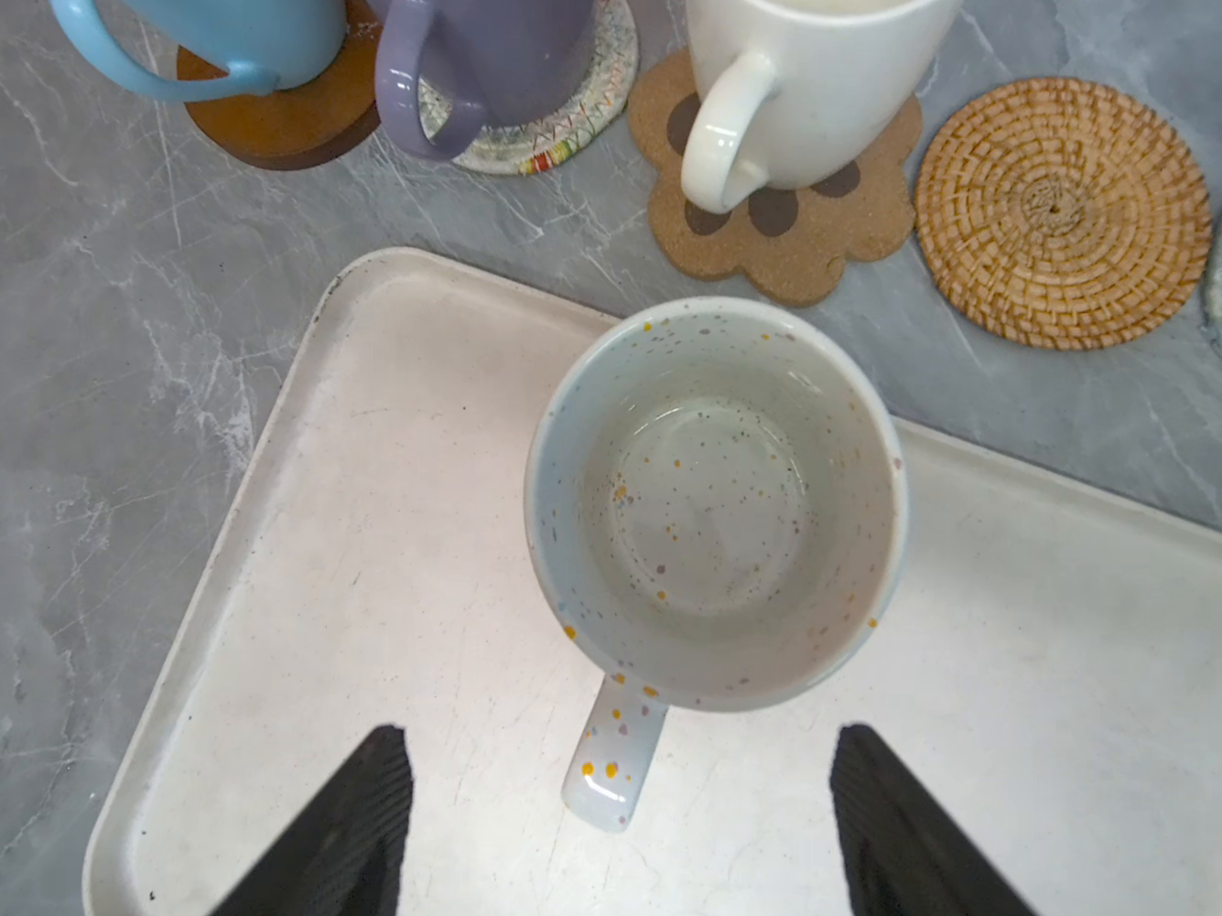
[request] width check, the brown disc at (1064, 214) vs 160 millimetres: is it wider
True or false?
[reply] false
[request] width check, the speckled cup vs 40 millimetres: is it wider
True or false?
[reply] true
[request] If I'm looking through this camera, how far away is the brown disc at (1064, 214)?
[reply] 239 millimetres
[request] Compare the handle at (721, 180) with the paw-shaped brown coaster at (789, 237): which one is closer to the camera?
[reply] the handle
